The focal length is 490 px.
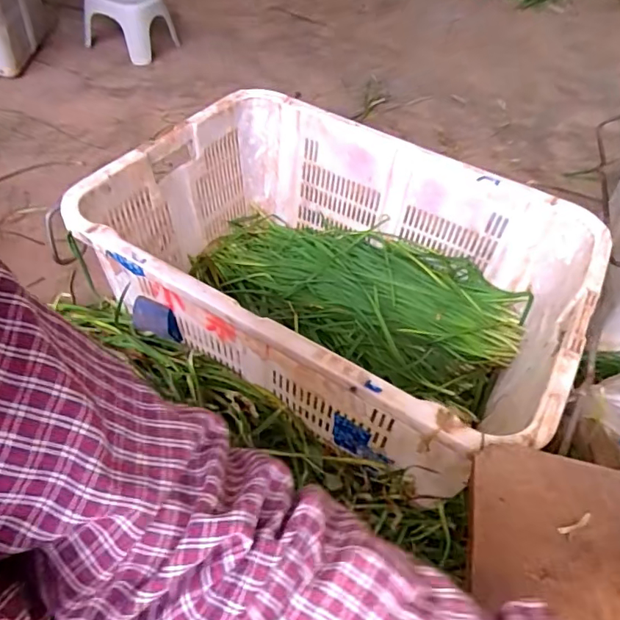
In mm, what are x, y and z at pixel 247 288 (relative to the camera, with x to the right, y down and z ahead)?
(-114, -40, 894)

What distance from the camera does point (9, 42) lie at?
54.04 inches

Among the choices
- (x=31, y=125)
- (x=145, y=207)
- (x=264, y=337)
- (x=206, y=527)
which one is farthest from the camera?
(x=31, y=125)

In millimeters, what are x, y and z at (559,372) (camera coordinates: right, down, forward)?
(276, 68, 535)

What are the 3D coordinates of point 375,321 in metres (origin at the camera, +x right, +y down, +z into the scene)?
(0.115, 0.020, 0.850)

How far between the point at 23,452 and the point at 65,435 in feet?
0.054

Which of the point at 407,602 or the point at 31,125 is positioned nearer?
the point at 407,602

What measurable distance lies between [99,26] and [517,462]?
1.802m

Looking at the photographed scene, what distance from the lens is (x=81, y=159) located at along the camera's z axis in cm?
126.0

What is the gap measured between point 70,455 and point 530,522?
1.220 ft

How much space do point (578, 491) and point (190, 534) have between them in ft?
1.172

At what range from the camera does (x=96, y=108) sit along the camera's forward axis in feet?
4.642

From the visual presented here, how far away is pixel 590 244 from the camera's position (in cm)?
71.3

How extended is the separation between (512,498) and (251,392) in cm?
36.9

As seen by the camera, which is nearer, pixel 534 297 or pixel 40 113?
pixel 534 297

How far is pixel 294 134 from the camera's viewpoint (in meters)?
0.904

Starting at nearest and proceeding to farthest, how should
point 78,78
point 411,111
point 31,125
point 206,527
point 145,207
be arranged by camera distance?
1. point 206,527
2. point 145,207
3. point 31,125
4. point 78,78
5. point 411,111

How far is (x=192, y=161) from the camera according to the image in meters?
0.835

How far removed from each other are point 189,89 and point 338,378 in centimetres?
131.1

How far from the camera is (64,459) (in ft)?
0.684

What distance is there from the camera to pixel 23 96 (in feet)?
4.717

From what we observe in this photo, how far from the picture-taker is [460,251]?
879 millimetres
